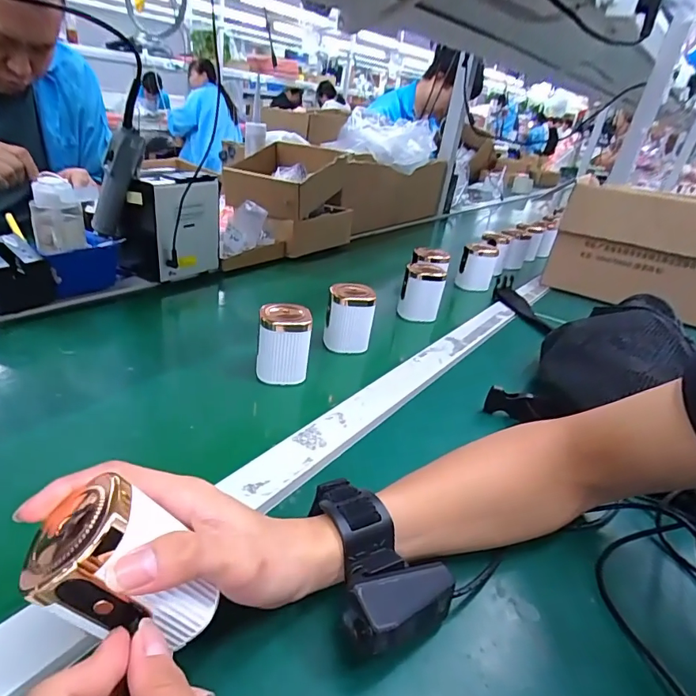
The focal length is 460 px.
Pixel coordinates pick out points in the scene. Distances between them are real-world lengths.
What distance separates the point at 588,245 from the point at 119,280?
0.780 metres

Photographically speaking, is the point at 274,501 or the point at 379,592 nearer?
the point at 379,592

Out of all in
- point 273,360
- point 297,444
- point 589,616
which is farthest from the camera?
point 273,360

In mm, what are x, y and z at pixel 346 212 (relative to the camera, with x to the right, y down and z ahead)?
(-10, -279, 1016)

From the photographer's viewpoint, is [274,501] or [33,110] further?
[33,110]

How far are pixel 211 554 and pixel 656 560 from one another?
328 mm

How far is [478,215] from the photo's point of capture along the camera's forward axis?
5.889ft

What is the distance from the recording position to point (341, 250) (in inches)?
39.77

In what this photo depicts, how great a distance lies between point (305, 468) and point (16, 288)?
508 millimetres

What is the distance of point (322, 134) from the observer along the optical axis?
47.87 inches

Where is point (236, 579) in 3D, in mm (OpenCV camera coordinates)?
(-50, 103, 193)

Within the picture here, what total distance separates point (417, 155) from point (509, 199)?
103.9 centimetres

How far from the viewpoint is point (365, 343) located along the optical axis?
0.578 metres

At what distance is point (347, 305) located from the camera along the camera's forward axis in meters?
0.554

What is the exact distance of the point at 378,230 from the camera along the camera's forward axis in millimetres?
1207

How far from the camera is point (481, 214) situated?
1.825 meters

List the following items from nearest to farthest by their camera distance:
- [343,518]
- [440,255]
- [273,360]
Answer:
[343,518] < [273,360] < [440,255]

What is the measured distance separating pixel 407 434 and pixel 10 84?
37.72 inches

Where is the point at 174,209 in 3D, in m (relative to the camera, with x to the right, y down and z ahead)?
(-0.252, -0.197, 0.663)

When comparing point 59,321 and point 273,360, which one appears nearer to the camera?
point 273,360

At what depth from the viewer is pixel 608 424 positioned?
0.338 m

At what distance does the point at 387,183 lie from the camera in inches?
45.89

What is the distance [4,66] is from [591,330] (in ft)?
3.305
